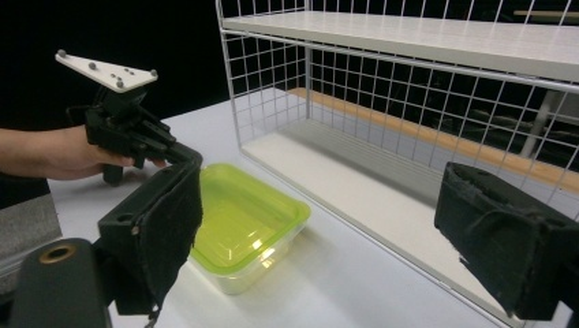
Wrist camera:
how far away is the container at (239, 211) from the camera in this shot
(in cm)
35.4
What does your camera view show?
A lidded food container sits on a table beside a wire rack with flat shelves, while a person's hand on the left holds a dark gripper-like device.
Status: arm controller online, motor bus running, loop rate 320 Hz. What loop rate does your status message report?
The reported loop rate is 320 Hz.
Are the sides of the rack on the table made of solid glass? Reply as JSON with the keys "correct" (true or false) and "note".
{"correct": false, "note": "The sides of the rack are an open wire grid, not solid glass."}
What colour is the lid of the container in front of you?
Yellowish green
